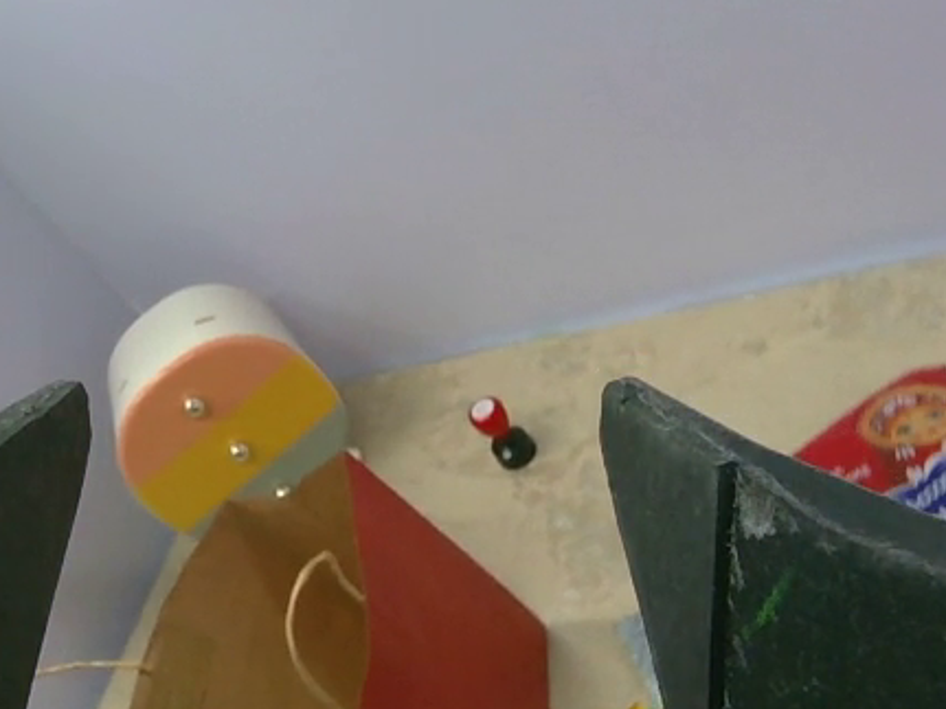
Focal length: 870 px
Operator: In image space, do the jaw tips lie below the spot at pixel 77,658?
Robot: no
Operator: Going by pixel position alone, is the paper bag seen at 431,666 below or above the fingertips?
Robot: below
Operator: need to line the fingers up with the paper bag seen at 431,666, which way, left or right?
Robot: right
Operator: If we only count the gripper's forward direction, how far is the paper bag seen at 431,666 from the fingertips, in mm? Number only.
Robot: 72
